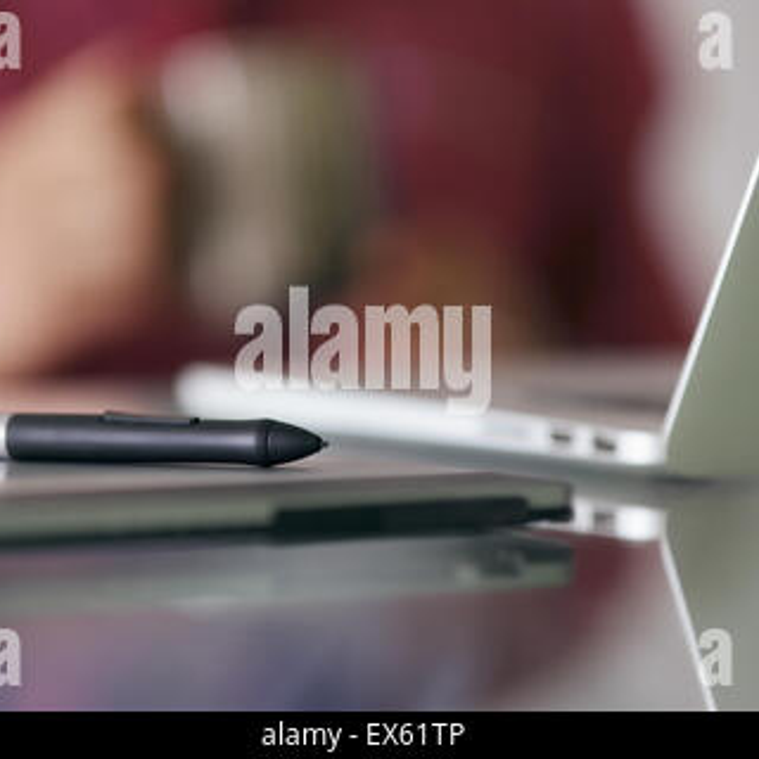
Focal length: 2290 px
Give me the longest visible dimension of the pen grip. 5.0 centimeters
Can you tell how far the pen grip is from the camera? 44.5 centimeters
